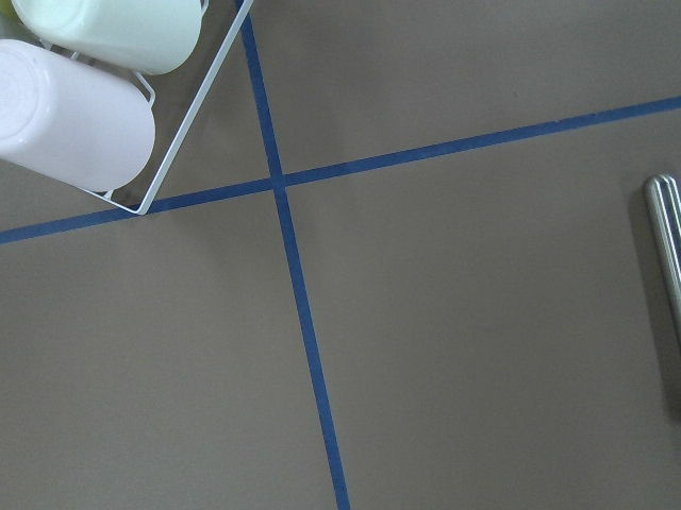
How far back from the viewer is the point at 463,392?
401 mm

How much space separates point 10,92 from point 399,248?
27.5 centimetres

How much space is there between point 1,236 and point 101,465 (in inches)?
7.92

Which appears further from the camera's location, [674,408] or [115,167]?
[674,408]

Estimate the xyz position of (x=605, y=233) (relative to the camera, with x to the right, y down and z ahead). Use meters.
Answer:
(0.217, -0.020, 0.406)

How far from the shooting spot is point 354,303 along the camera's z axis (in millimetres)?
401

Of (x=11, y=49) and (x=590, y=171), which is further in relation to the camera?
(x=590, y=171)

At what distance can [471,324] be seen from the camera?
40.2 cm

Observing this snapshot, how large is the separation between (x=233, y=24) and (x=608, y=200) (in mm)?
338

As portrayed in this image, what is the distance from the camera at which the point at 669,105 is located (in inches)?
16.12

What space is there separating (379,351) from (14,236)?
1.011ft

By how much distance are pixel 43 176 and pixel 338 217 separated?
24.1cm

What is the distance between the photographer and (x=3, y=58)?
0.777 feet

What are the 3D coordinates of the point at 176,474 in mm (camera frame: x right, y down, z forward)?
(-132, 173, 395)

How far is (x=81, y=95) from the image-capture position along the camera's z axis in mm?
255

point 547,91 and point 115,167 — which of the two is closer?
point 115,167

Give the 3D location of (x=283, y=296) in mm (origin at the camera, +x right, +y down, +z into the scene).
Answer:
(-46, 32, 400)

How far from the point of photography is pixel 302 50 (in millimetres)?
405

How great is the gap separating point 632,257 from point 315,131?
280 mm

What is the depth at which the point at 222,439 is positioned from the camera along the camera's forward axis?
0.396 metres

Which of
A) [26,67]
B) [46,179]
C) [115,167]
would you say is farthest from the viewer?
[46,179]

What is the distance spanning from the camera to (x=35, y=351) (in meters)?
0.395

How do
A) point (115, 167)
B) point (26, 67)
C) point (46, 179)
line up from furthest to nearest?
point (46, 179) > point (115, 167) > point (26, 67)
